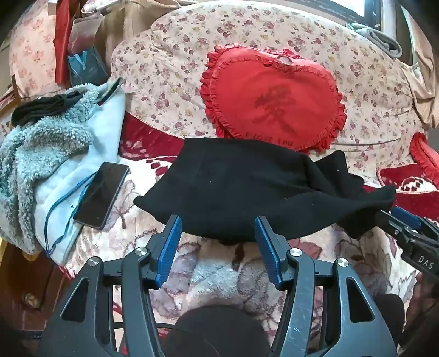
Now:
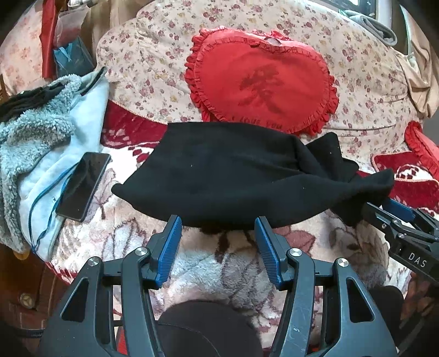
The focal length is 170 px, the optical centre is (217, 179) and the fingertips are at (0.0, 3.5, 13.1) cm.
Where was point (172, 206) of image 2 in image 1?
[189, 218]
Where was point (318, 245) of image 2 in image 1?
[325, 255]
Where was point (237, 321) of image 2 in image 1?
[245, 323]
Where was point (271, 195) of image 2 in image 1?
[282, 210]
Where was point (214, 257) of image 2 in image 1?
[231, 265]
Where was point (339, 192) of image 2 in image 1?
[345, 208]
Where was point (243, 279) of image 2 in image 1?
[256, 285]
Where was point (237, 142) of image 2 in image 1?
[251, 160]
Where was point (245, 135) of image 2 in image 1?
[259, 153]
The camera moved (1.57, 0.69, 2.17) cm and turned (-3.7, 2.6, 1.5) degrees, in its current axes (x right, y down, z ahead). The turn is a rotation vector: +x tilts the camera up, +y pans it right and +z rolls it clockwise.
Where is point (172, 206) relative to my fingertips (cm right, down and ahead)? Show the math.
Match in image 1: (189, 218)
Lens distortion: too large to triangulate
Estimated depth ~ 20.9 cm
Right of the camera ~ -5.8 cm
Down from the camera ~ 3.4 cm
From the fingertips = (right, down, depth) - fingertips = (-5.8, 3.4, 20.9) - (0.0, 3.5, 13.1) = (-5.8, -0.1, 7.8) cm
Between the fingers? no
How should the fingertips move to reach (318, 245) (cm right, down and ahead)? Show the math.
Match in image 1: (325, 255)
Lens distortion: too large to triangulate
Estimated depth ~ 20.6 cm
Right of the camera ~ 15.2 cm
Down from the camera ~ 9.7 cm
From the fingertips = (right, down, depth) - fingertips = (15.2, 9.7, 20.6) - (0.0, 3.5, 13.1) = (15.2, 6.2, 7.5) cm
Between the fingers? no
